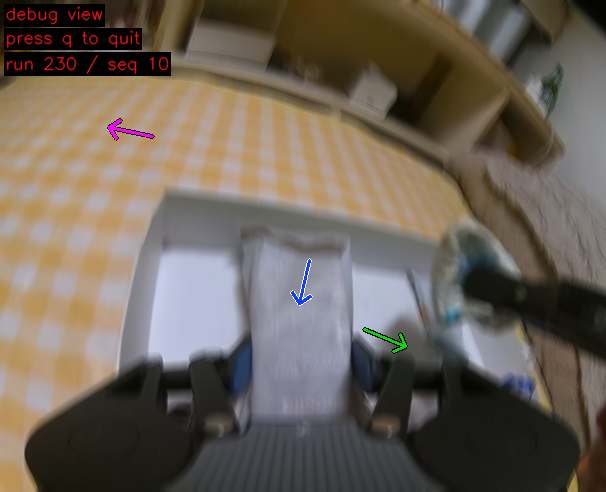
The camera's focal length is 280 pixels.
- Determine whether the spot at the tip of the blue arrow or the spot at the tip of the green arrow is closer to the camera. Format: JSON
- {"answer": "spot at the tip of the blue arrow"}
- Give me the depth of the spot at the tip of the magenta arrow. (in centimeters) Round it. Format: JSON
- {"answer_cm": 23}
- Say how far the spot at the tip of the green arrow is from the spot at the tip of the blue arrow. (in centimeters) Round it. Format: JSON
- {"answer_cm": 12}
